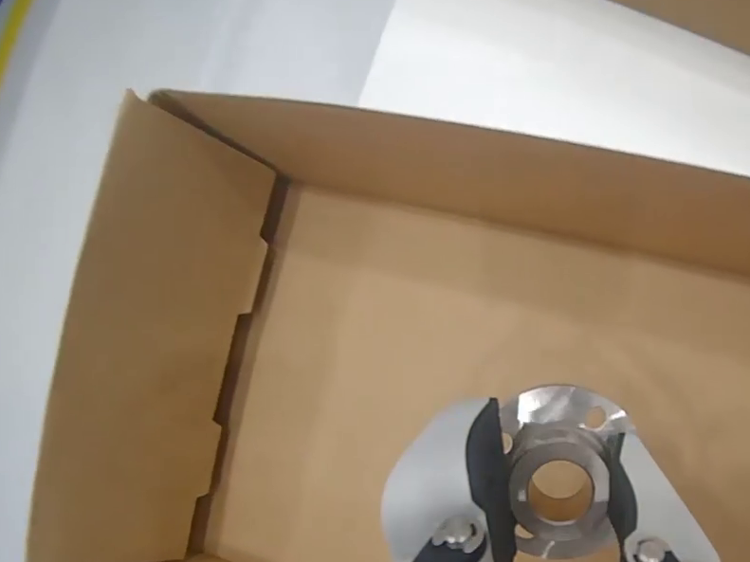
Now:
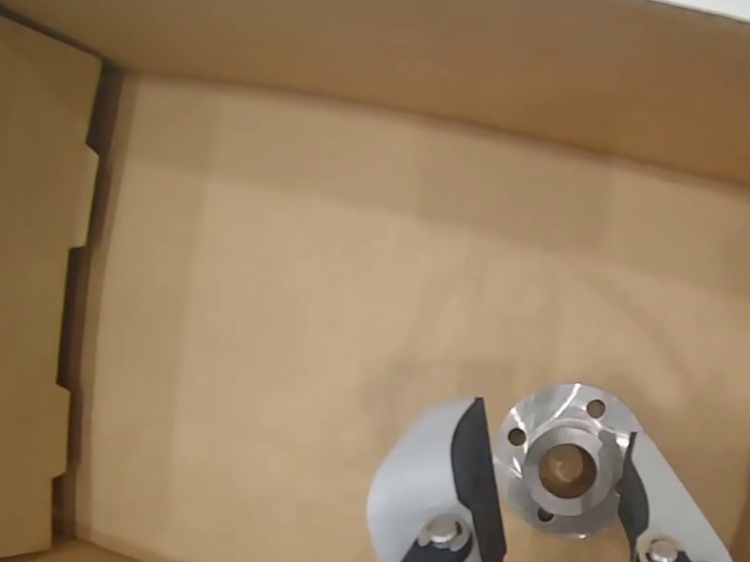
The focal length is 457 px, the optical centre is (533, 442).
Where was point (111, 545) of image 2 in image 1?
[233, 558]
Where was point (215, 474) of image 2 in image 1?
[333, 499]
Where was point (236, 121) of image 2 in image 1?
[378, 226]
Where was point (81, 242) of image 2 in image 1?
[247, 310]
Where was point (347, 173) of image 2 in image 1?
[463, 268]
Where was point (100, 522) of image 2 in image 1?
[229, 538]
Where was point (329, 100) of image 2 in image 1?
[452, 214]
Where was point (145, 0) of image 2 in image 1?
[333, 140]
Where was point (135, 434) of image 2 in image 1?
[268, 464]
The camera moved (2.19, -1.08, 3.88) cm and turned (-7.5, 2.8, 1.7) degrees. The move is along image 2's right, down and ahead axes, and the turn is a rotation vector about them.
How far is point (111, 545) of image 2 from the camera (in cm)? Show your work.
Same point in image 1: (233, 558)
Lens distortion: too large to triangulate
Estimated depth ≈ 19.7 cm
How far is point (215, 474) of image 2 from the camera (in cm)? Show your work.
Same point in image 1: (333, 499)
Lens distortion: too large to triangulate
Estimated depth ≈ 18.7 cm
